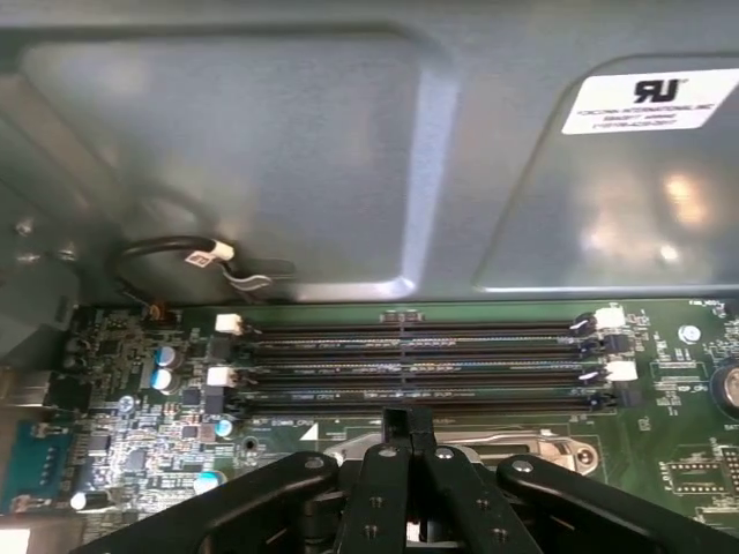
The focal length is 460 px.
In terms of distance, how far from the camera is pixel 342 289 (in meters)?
0.189

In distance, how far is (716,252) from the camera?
0.158m

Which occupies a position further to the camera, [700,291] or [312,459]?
[700,291]

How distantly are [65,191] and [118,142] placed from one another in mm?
27

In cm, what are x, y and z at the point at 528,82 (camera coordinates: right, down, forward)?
(3.0, -3.8, 8.6)

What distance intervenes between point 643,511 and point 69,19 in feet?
0.443

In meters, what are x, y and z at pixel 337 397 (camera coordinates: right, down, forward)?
(-0.013, 0.045, 0.179)

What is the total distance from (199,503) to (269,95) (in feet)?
0.271

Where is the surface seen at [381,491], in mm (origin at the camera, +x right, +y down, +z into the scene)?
(2, 44, 95)

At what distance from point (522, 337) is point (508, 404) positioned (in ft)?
0.090

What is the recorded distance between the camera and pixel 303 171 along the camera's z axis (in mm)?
118

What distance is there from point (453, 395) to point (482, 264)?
53 mm

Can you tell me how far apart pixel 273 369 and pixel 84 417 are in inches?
2.99

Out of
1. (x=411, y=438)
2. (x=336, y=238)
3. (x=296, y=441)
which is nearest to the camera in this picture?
(x=411, y=438)

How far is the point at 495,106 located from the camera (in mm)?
92

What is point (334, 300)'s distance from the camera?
7.66 inches

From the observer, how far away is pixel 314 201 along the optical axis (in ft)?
0.431

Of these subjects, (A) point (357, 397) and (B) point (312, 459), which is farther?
(A) point (357, 397)

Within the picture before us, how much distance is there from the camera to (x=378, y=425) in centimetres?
17.5

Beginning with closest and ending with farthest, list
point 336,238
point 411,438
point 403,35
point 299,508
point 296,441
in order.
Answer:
point 403,35 < point 299,508 < point 411,438 < point 336,238 < point 296,441

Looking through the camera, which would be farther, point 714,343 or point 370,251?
point 714,343

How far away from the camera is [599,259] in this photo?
0.161 meters

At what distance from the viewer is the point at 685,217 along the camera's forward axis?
0.135 metres
